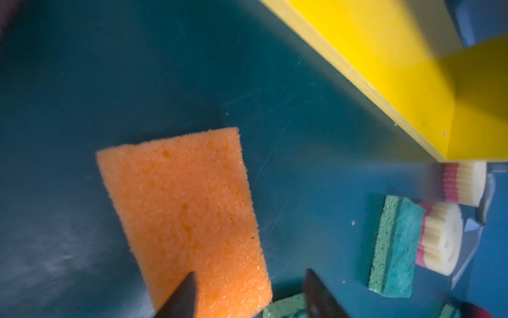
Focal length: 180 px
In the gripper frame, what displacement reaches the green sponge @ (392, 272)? The gripper should go 17.3 cm right, 10.2 cm down and 8.0 cm forward.
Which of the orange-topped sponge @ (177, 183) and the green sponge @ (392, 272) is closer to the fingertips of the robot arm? The orange-topped sponge — that one's closer.
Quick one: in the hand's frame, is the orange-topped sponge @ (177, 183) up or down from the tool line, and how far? You'd move 4.2 cm up.
